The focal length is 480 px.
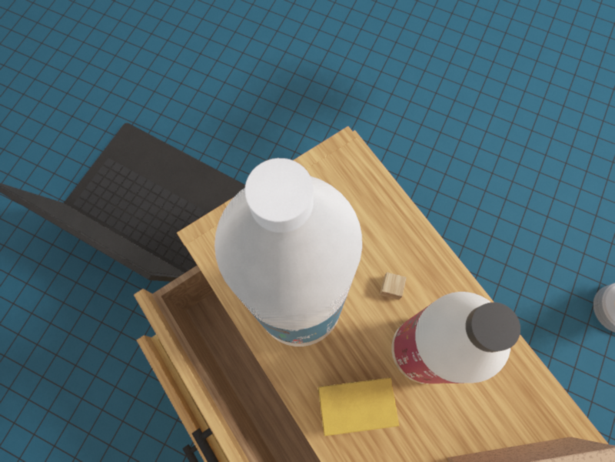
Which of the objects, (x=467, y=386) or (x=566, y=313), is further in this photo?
(x=566, y=313)

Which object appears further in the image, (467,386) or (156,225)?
(156,225)

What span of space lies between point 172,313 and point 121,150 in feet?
1.631

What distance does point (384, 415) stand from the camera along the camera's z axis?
42.5cm

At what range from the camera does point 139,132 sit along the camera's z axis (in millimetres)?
949

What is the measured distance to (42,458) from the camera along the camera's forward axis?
780 mm

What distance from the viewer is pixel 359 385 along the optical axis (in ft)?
1.422

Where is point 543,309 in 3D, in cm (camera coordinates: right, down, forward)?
(41.7, 13.8, 84.4)

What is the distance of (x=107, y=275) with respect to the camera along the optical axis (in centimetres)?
87.3

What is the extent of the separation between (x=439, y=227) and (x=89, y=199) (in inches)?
26.05

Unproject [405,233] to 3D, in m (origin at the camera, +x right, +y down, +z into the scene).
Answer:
(0.108, 0.003, 0.529)

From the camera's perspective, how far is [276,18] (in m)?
1.045

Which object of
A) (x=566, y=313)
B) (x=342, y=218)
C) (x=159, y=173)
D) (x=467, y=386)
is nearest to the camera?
(x=342, y=218)

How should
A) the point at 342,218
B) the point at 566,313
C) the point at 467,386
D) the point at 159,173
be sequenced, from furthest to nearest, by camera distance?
the point at 159,173
the point at 566,313
the point at 467,386
the point at 342,218

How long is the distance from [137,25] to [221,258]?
953mm

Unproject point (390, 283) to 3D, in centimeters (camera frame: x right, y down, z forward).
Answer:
(8.5, 5.4, 49.1)

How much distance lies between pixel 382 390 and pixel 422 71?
760 mm

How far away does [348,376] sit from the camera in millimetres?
483

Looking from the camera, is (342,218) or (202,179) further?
(202,179)

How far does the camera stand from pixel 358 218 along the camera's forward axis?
21.07 inches

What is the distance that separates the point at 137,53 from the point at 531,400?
3.183ft

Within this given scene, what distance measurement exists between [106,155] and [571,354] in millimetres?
926

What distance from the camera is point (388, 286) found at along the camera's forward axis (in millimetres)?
490
